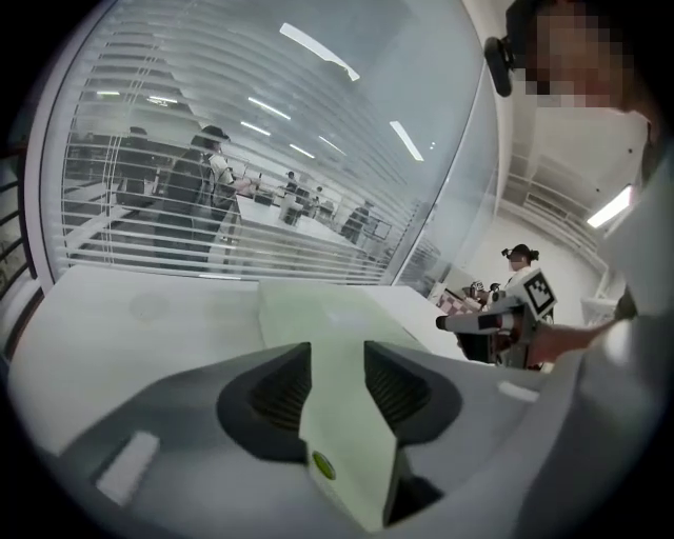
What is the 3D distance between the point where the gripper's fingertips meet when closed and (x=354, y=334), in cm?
12.7

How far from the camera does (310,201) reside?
1.121 ft

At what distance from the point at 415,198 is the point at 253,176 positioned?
0.54 metres

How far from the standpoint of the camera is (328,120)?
258 millimetres

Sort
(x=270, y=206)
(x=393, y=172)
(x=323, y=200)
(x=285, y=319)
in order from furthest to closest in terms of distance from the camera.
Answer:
(x=393, y=172)
(x=323, y=200)
(x=270, y=206)
(x=285, y=319)

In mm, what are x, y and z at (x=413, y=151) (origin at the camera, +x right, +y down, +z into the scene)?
(238, -372, 419)

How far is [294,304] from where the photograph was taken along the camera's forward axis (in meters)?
0.23

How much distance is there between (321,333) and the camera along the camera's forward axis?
0.20m

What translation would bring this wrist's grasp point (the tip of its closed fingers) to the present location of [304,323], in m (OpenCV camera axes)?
(-0.054, 0.023, 0.092)

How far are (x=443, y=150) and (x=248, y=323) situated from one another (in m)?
0.85

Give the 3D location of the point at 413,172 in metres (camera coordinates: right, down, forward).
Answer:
(0.252, -0.322, 0.468)

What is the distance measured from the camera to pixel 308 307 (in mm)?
235

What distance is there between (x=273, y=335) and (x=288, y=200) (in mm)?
262

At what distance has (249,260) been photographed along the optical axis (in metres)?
0.32

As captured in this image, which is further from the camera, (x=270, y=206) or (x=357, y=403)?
(x=270, y=206)

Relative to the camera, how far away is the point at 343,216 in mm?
415

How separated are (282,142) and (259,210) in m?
0.14

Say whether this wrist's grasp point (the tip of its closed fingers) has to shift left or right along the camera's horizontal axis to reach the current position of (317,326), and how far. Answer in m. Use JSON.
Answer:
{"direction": "left", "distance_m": 0.038}

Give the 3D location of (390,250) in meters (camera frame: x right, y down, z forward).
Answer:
(0.204, -0.066, 0.622)

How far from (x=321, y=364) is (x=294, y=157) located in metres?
0.35

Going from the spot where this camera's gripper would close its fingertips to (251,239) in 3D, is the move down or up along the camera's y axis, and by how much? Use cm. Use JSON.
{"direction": "up", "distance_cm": 10.9}

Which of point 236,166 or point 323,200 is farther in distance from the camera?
point 323,200

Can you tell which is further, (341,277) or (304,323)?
(341,277)

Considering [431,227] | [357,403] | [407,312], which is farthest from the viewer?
[431,227]

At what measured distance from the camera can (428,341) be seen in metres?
0.40

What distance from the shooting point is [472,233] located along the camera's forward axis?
151.0 centimetres

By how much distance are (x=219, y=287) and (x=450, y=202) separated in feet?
3.33
